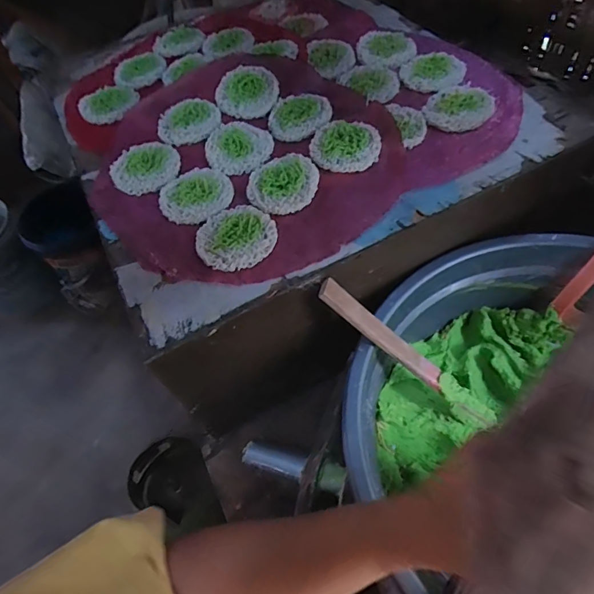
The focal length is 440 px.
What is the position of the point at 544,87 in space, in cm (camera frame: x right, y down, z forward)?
(37.8, -32.0, 67.0)

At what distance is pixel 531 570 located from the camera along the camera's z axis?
0.476 ft

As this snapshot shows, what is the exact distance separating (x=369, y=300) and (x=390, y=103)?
24.0 centimetres

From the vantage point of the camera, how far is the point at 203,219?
448 millimetres

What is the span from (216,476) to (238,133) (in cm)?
41.5

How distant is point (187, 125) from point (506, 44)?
59.8cm

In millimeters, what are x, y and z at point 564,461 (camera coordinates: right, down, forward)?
(95, 58, 155)

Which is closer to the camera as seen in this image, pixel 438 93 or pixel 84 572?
pixel 84 572

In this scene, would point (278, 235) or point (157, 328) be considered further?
point (278, 235)

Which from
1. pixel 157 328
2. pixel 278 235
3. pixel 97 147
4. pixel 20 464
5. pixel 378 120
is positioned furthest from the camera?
pixel 20 464

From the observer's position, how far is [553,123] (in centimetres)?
47.9

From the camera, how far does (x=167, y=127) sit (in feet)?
1.741

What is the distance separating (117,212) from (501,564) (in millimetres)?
462

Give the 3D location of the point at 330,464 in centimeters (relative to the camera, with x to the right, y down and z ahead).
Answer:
(3.9, 19.0, 49.7)

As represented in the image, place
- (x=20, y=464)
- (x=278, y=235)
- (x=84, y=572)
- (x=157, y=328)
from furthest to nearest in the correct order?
(x=20, y=464), (x=278, y=235), (x=157, y=328), (x=84, y=572)

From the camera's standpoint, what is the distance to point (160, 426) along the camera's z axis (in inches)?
54.26

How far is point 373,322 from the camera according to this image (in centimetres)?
42.4

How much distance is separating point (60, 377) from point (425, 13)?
144.2 centimetres

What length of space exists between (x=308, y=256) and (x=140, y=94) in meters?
0.367

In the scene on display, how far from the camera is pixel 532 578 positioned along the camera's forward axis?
0.144 m

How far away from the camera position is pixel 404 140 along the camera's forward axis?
0.483m

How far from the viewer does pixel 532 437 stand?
0.164 meters

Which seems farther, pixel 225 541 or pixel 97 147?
pixel 97 147
